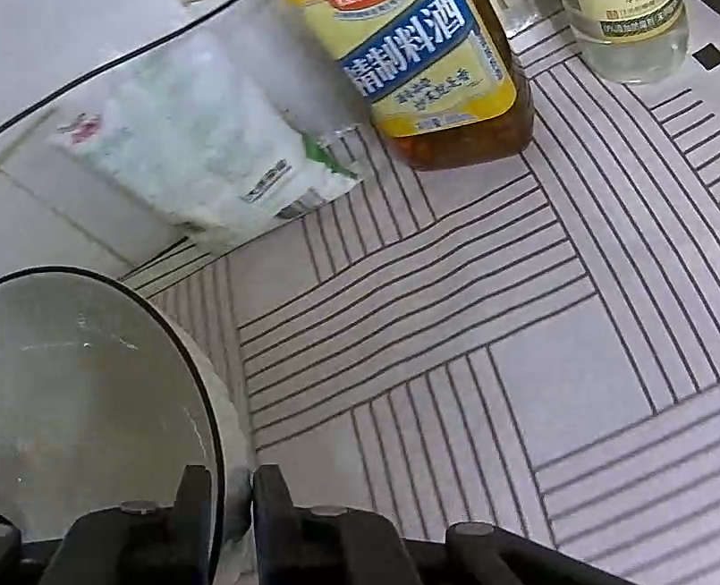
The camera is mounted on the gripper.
Which object, the desk at pixel column 638, row 359 or point column 299, row 413, has more distance to the camera?

Point column 299, row 413.

Point column 98, row 546 is how far from the camera? Answer in cm. Roughly is fine.

Approx. 8 centimetres.

From the camera, how far is point column 560, row 391? Answer in cm. Roughly is fine.

Approx. 26 centimetres.

How far does the camera sit from point column 503, row 428? Answer in cm. Roughly is fine.

Approx. 27 centimetres.

Distance of point column 653, row 539 from the lens? Answer in cm. Roughly is fine.

Approx. 22 centimetres.

